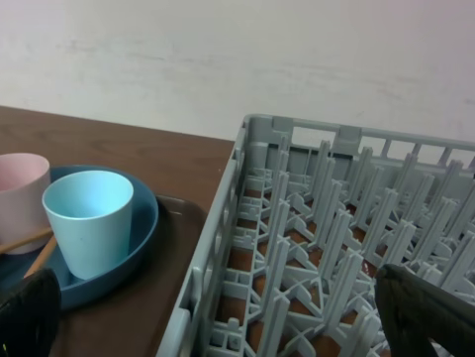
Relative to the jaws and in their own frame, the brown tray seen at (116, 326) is 8.0 cm to the left, 15.4 cm down and 12.0 cm forward.
